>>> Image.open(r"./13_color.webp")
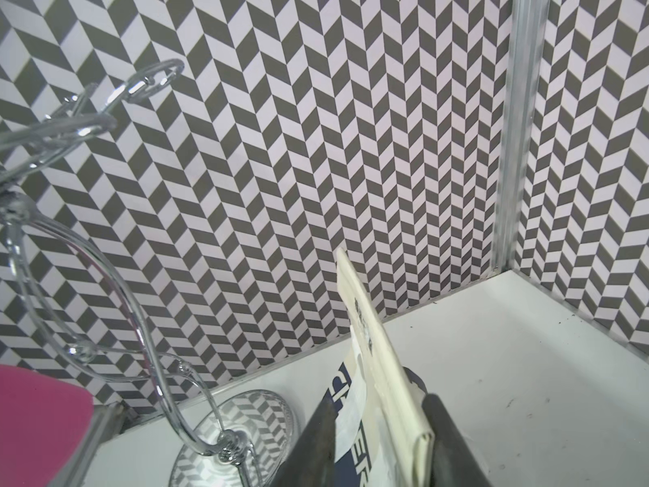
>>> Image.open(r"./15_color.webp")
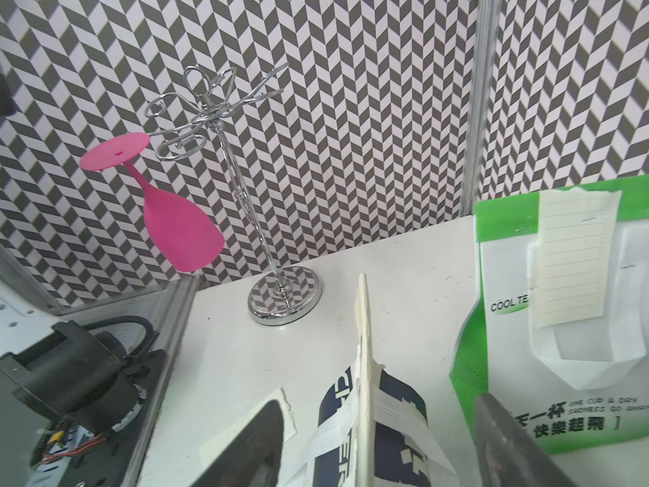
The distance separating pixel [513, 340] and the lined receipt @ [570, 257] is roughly 0.080 metres.
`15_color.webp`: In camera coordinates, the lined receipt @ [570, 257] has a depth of 0.196 metres.
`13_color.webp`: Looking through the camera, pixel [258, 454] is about 0.309 metres away.
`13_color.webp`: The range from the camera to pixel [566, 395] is 0.291 metres.
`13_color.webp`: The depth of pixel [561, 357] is 0.332 metres.
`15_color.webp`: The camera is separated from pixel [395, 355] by 0.405 metres.
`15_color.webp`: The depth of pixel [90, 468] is 0.366 metres.
